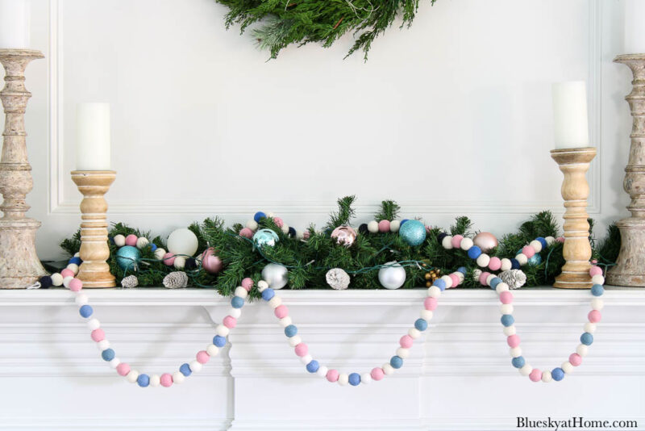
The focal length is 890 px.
1. the white pillar candle at (570, 115) vs the wooden candlestick at (575, 216), which is bigger irl
wooden candlestick
